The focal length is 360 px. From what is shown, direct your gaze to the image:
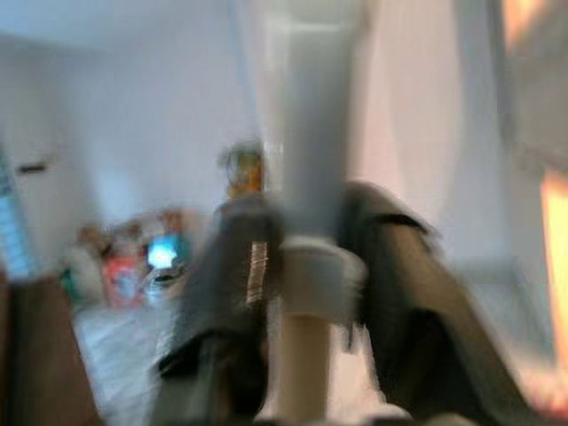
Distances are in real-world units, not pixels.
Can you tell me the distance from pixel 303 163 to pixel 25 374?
3.325ft

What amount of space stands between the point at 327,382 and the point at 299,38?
0.294 feet

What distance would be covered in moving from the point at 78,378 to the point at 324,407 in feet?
3.347

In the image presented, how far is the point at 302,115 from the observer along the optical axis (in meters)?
0.077

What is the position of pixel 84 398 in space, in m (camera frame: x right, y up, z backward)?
(-0.504, -0.483, -0.909)

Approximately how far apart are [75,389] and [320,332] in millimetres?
1039

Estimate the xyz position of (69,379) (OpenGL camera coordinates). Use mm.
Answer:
(-522, -418, -876)

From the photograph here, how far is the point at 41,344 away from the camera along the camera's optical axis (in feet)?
2.734

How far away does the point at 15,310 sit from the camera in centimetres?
81.1

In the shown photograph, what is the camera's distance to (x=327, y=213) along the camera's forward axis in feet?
0.270

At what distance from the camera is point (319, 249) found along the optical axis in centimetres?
7.8

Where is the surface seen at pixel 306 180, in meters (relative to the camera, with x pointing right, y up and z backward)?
(0.005, 0.006, -0.081)

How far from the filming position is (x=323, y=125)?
77mm

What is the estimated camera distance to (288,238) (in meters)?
0.084

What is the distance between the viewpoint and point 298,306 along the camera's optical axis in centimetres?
8.5

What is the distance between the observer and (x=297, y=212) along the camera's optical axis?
83 mm
